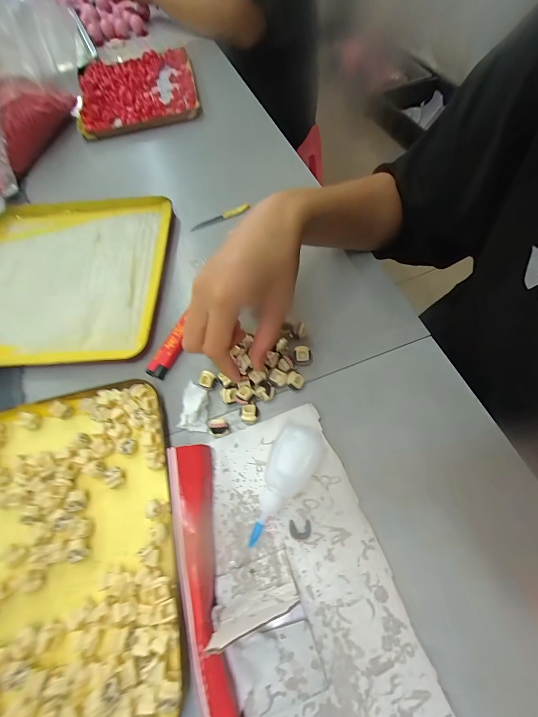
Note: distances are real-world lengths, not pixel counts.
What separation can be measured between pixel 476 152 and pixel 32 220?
0.51 meters

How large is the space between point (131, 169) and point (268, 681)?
2.355ft

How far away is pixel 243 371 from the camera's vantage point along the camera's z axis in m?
0.26

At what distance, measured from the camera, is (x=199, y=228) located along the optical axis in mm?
374

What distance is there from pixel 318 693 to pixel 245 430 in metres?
0.17

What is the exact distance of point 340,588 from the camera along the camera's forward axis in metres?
0.21

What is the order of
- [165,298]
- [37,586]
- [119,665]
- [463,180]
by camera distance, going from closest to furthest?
[119,665] → [37,586] → [463,180] → [165,298]

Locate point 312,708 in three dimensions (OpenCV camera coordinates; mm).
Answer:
(26, 211, 181)

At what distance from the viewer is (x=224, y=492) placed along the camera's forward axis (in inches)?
9.43

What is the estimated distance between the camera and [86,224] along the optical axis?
0.39 m

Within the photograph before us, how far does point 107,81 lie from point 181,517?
746 millimetres

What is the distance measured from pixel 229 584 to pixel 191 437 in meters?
0.11

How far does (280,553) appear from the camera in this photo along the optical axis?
0.22 metres

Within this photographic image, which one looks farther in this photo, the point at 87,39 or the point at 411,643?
the point at 87,39

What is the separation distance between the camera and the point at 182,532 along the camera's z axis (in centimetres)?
20.8

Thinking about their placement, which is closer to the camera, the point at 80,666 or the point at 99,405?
the point at 80,666

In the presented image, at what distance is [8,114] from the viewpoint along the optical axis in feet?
1.43

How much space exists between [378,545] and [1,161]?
2.095 ft

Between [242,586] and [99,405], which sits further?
[99,405]

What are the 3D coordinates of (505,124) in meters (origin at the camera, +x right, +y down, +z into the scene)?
(0.165, -0.163, 0.210)

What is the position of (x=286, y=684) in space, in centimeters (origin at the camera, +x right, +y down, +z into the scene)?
(1.0, 19.8, 18.2)

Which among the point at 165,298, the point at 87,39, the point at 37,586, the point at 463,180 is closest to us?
the point at 37,586

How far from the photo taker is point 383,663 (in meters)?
0.19
